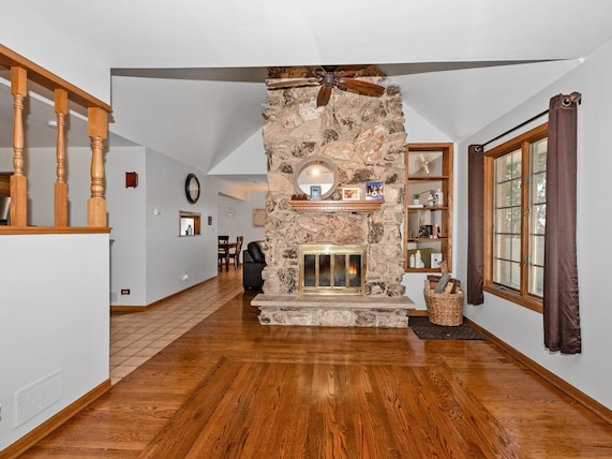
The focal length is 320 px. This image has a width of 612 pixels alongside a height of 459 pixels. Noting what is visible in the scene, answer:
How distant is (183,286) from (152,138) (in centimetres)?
265

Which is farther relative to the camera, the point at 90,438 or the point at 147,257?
the point at 147,257

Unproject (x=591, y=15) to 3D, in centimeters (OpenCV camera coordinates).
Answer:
(163, -122, 182)

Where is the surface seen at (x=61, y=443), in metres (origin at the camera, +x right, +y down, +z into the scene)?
(-1.41, 1.24, 1.89)

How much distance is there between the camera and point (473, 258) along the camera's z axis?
149 inches

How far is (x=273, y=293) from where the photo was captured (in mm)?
4267

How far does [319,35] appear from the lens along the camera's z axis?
2.05 m

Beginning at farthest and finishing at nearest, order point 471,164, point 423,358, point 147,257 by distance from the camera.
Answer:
point 147,257, point 471,164, point 423,358

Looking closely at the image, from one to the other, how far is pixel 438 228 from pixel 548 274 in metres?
2.29

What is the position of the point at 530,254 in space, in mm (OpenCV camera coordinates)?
(2162, 243, 3092)

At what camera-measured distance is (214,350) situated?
3.27 m

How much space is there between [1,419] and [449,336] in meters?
3.76

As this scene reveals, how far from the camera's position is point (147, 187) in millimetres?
4811

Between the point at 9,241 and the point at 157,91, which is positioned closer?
the point at 9,241

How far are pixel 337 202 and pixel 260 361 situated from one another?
2027mm

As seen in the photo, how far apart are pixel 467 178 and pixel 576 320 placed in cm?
217

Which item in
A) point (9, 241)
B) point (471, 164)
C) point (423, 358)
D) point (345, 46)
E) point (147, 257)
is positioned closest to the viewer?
point (9, 241)

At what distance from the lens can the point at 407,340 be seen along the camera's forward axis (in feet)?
11.6

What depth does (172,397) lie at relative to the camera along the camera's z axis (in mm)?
2368

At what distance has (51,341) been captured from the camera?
1996 mm

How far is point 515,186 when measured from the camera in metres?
3.43

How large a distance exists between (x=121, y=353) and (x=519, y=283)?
13.3 feet

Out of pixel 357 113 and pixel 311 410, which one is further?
pixel 357 113
